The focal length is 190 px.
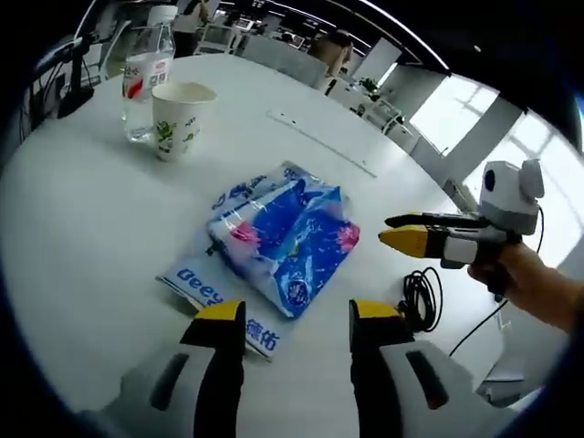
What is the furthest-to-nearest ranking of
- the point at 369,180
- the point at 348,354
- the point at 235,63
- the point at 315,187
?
the point at 235,63, the point at 369,180, the point at 315,187, the point at 348,354

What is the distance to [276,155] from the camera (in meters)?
0.286

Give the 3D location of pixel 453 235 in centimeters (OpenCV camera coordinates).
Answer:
(13.3, 1.6, 12.4)

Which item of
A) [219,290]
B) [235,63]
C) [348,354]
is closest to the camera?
[219,290]

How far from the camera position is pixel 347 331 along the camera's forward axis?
0.168 m

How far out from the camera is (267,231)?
173mm

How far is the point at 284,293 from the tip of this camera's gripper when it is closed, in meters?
0.023

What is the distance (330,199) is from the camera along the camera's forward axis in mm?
205

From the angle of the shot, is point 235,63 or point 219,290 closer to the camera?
point 219,290

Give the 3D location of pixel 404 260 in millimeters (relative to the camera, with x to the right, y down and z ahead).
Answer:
(188, 76, 294)

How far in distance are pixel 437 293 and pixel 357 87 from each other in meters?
3.441

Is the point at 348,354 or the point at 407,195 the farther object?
the point at 407,195

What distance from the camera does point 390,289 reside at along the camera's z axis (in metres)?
0.234

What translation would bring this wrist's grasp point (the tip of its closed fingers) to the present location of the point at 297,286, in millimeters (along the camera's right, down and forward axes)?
(3, 7, 30)

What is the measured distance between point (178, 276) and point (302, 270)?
4.03 inches

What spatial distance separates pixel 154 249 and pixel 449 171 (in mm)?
1771

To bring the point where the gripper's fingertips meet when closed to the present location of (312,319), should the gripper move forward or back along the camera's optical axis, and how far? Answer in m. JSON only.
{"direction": "forward", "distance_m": 0.037}

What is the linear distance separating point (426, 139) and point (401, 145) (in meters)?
0.690

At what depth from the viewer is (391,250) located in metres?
0.288

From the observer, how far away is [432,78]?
9.456ft

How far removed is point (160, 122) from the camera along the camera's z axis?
0.454ft

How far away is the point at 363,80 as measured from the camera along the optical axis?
9.079ft

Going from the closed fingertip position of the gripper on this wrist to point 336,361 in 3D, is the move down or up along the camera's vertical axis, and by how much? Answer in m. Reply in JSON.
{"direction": "down", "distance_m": 0.088}

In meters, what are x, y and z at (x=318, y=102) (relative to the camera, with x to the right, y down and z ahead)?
(0.078, -0.427, 0.629)

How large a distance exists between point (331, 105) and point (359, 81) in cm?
310.2

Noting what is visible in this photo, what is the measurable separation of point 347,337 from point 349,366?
0.109 feet
